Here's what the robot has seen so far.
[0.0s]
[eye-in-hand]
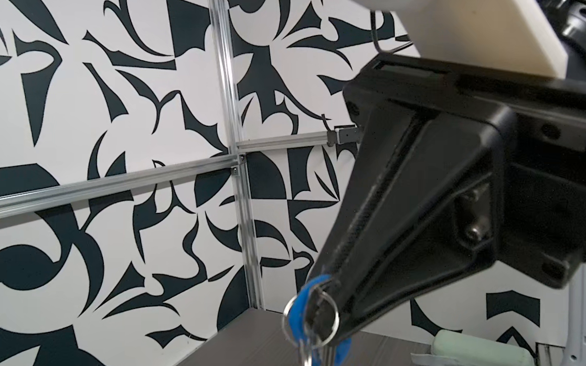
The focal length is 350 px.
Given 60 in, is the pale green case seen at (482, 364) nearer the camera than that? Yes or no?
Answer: yes
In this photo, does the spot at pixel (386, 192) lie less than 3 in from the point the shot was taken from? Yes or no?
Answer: no
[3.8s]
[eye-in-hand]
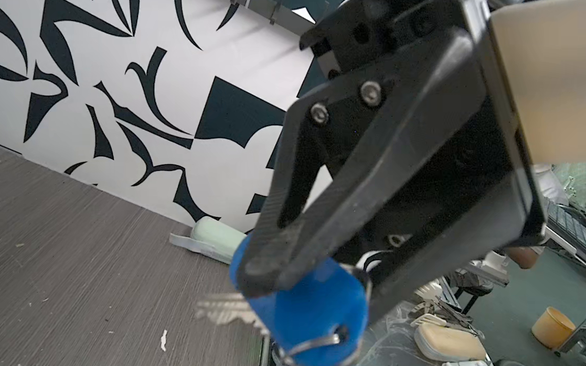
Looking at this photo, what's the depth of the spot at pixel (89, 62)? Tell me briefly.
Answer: It's about 28.3 in away.
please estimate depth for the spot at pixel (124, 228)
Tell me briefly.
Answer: 26.7 in, roughly.
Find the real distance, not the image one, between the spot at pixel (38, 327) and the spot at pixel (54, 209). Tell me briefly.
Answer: Around 9.7 in.
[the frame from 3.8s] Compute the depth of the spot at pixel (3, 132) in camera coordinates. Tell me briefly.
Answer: 30.4 in, roughly.
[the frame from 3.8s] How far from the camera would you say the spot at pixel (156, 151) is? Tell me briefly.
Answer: I'd estimate 30.9 in.
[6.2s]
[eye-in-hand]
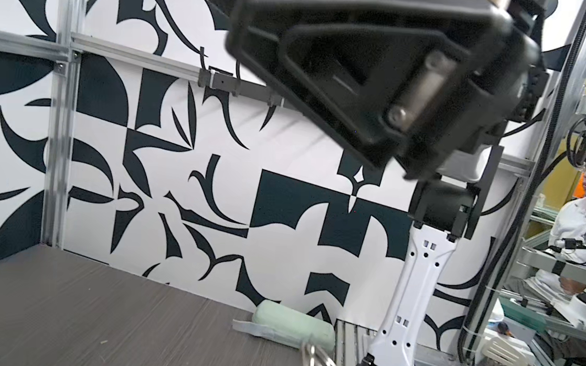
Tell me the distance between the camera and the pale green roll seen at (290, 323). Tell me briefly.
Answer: Around 28.1 in.
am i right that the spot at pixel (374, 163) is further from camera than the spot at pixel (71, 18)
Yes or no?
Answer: no
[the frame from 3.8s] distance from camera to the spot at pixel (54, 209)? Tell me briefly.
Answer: It's roughly 25.3 in from the lens.
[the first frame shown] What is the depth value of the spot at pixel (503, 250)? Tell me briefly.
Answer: Approximately 5.3 in.
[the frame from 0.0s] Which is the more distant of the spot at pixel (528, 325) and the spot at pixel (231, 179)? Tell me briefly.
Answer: The spot at pixel (231, 179), it's more distant.
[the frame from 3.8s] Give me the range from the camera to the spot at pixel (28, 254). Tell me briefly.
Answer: Approximately 21.4 in.
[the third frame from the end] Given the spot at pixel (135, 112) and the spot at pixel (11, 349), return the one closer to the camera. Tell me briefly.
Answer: The spot at pixel (11, 349) is closer to the camera.
